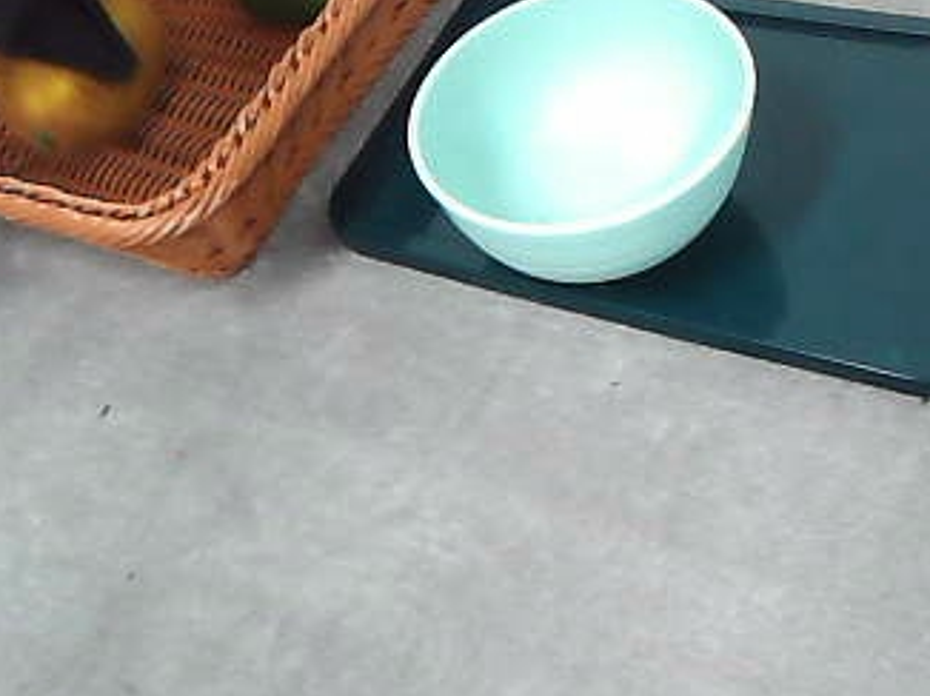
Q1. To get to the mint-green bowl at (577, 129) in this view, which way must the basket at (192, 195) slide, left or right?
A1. Right.

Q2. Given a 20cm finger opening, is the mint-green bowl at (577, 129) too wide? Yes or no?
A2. No.

